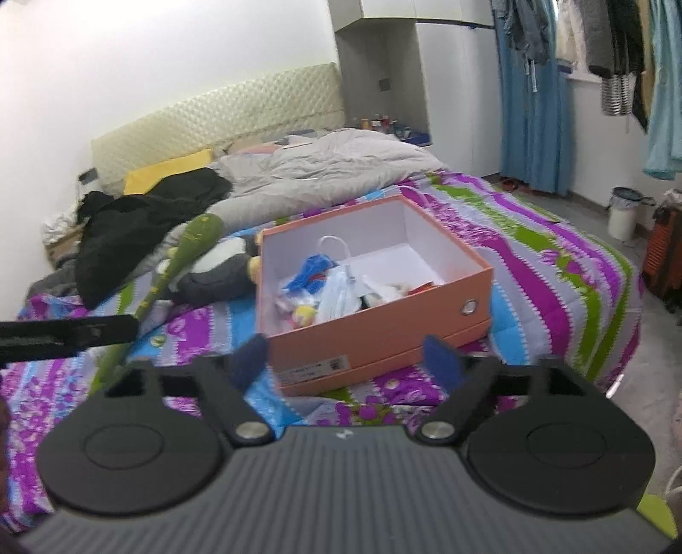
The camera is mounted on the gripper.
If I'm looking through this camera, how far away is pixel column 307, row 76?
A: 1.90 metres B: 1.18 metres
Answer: A
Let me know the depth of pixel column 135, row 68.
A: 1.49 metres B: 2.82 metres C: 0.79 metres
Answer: A
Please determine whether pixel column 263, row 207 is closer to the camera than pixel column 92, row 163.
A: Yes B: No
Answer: A
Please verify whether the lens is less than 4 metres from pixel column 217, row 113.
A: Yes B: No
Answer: A
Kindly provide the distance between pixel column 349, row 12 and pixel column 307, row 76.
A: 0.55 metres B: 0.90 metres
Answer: A
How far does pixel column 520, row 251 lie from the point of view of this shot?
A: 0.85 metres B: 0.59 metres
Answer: B
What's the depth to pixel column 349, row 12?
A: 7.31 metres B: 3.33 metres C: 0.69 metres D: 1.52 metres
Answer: D
